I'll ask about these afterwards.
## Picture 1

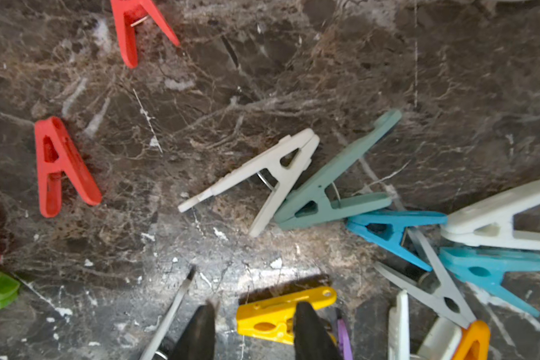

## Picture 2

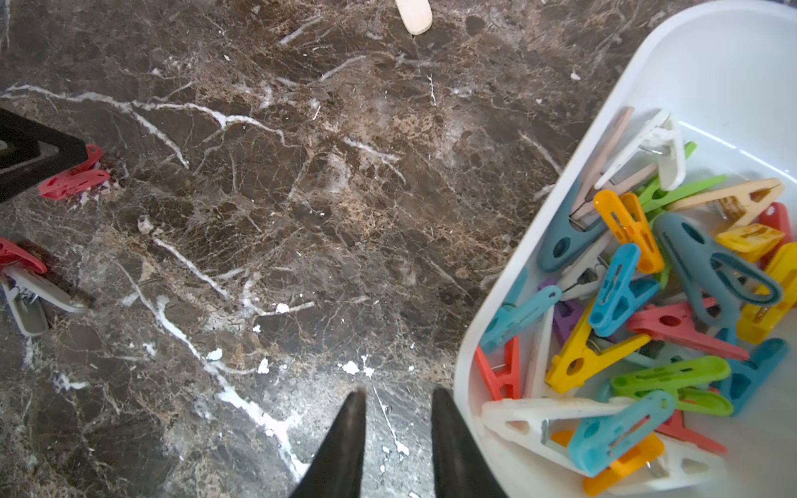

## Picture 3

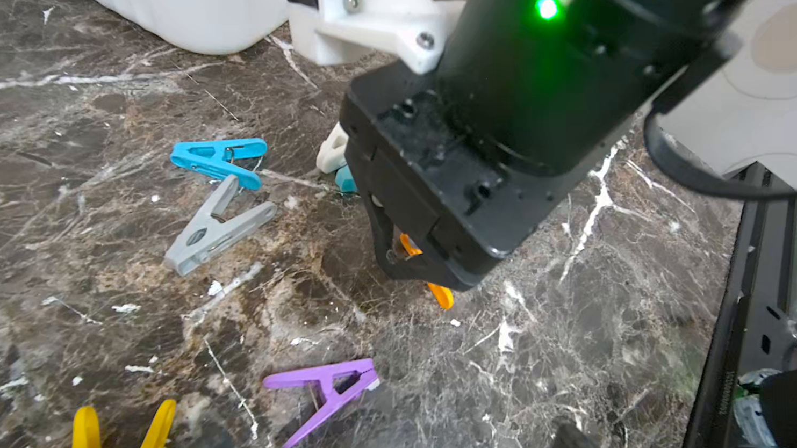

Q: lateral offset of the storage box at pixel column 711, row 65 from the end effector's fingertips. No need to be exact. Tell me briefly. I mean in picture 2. About 17 centimetres right, I think.
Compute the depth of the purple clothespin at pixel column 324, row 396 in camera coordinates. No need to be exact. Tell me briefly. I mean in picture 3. About 16 centimetres from the camera.
